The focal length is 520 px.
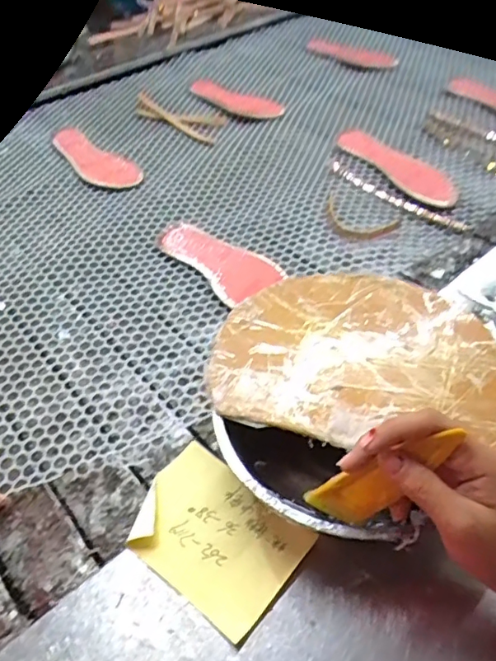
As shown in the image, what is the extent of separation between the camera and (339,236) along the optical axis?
2.206 feet

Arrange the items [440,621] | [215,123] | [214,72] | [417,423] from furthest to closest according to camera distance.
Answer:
[214,72], [215,123], [440,621], [417,423]

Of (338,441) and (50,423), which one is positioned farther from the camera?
(50,423)

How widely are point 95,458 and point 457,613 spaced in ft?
1.066

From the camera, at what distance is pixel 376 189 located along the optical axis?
75.7 centimetres

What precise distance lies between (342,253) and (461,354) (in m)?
0.254

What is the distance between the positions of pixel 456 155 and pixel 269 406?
614 millimetres

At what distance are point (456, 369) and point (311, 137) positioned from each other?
0.590 metres

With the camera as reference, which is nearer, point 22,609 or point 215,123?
point 22,609

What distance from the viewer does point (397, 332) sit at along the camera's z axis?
457 millimetres

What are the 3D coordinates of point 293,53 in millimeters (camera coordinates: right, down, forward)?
(96, -578, 1094)

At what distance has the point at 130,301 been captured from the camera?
641 millimetres

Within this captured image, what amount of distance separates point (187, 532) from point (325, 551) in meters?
0.108

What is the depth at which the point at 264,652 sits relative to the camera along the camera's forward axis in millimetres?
356

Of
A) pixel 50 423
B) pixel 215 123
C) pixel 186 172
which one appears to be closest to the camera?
pixel 50 423

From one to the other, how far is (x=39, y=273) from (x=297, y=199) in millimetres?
363

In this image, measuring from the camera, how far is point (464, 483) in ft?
0.990

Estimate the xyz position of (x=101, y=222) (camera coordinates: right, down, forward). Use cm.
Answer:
(-20.7, -15.2, 73.9)

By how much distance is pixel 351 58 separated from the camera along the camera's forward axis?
1.200 m

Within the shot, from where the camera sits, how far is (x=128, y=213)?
0.753 m

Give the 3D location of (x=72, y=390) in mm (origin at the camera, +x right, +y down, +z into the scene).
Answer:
(-186, 63, 552)

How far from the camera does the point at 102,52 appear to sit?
109.7cm

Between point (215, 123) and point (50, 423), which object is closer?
point (50, 423)
